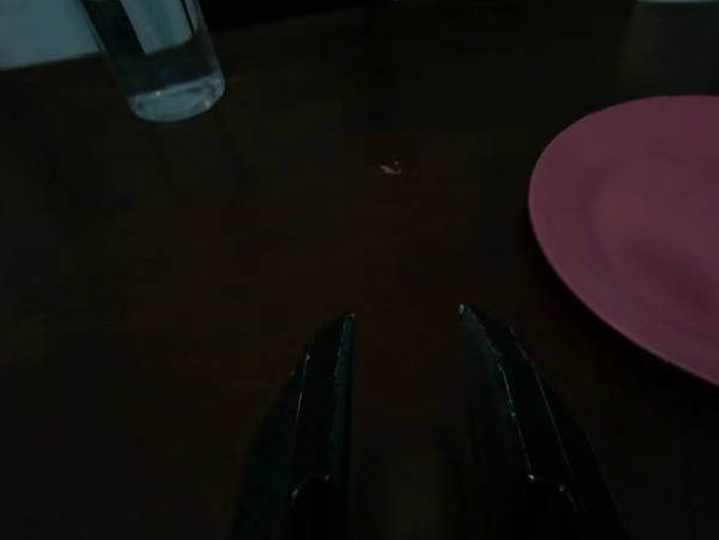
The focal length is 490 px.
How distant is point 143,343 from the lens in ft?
0.755

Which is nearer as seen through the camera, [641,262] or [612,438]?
[612,438]

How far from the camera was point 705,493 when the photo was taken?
16.7 centimetres

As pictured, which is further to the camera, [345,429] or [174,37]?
[174,37]

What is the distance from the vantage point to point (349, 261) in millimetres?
254

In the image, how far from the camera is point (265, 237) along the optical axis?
10.66 inches

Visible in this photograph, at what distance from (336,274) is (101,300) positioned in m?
0.122

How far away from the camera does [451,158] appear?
301 mm

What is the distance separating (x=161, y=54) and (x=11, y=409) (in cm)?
23.7

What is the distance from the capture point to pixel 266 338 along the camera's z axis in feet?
0.740

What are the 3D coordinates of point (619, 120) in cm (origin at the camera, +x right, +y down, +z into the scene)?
(15.6, -9.0, 28.5)

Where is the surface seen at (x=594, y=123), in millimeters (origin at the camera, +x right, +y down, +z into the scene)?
(139, -87, 282)

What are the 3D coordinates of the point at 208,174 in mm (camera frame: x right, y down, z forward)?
(-99, -63, 317)

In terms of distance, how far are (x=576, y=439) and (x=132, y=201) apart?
0.983ft

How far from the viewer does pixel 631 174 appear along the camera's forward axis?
27.2 centimetres

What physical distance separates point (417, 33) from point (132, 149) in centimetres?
25.5

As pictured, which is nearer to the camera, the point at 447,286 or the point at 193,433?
the point at 193,433

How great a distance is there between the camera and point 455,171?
29.2 cm

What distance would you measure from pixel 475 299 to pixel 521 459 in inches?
6.57

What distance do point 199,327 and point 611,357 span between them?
18.6cm

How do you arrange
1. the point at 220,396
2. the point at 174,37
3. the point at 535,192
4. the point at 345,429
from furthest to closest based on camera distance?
the point at 174,37, the point at 535,192, the point at 220,396, the point at 345,429

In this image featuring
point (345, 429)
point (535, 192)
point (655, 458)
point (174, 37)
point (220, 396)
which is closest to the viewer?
point (345, 429)

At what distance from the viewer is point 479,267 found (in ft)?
0.795
